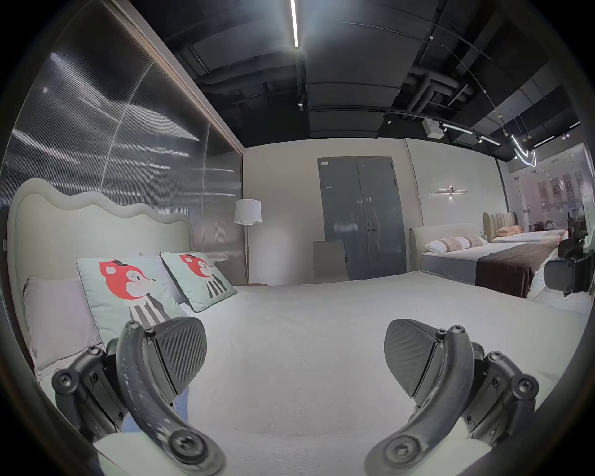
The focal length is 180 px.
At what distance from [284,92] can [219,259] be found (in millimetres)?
3162

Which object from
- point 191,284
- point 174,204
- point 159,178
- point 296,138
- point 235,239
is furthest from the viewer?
point 296,138

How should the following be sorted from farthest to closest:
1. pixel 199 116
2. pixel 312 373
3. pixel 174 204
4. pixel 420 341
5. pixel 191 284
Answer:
pixel 199 116, pixel 174 204, pixel 191 284, pixel 312 373, pixel 420 341

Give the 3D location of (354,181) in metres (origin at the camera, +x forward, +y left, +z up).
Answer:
(2.882, -0.986, 0.987)

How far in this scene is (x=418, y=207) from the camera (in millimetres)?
2766

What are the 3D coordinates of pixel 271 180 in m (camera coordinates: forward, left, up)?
(2.972, 0.467, 1.015)

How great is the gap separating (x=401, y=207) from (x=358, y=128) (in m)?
1.612

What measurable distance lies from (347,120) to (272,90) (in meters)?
1.586

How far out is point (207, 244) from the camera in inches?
71.67

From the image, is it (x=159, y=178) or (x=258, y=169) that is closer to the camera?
(x=159, y=178)

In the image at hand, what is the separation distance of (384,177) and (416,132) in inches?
62.08

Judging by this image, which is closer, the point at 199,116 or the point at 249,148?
the point at 199,116

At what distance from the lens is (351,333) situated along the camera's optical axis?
50.9 centimetres

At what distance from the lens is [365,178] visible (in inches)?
113.01

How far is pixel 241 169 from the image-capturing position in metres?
3.018

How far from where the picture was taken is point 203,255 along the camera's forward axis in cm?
112.2

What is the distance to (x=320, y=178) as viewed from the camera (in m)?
2.920

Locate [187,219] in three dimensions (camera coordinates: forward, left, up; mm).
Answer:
(1415, 1021, 172)

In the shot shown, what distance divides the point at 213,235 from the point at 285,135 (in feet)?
7.621

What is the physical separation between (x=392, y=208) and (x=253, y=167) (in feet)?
8.575

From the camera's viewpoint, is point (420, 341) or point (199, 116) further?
point (199, 116)

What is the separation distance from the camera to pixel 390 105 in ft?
6.365

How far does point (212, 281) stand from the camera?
37.68 inches
